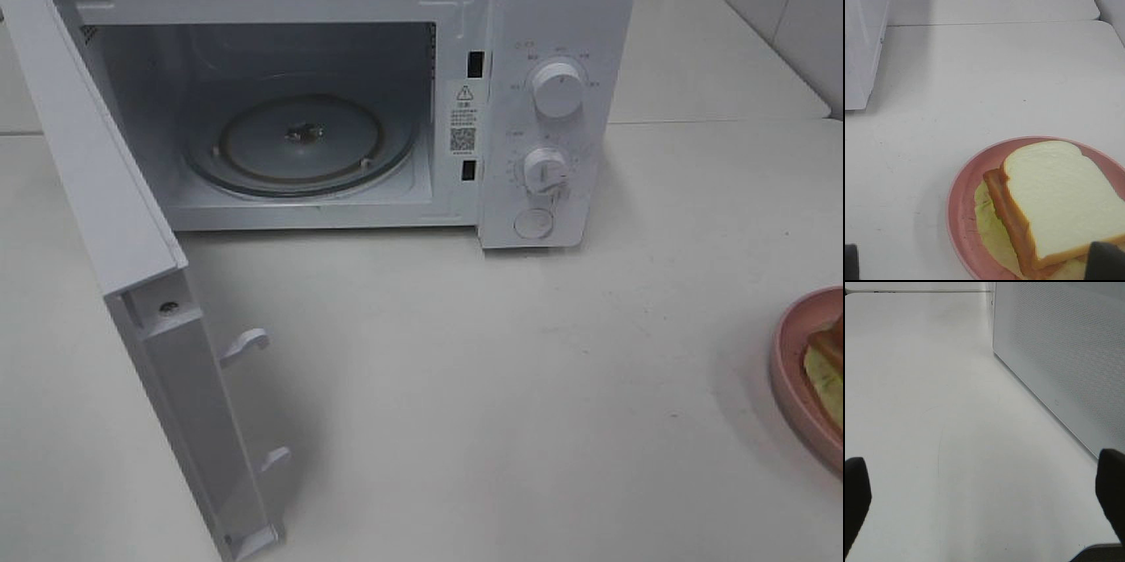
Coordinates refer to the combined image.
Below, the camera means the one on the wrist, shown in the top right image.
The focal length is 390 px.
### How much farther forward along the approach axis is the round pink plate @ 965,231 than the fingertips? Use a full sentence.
The fingertips would draw even with the round pink plate @ 965,231 after a forward move of 24.9 centimeters.

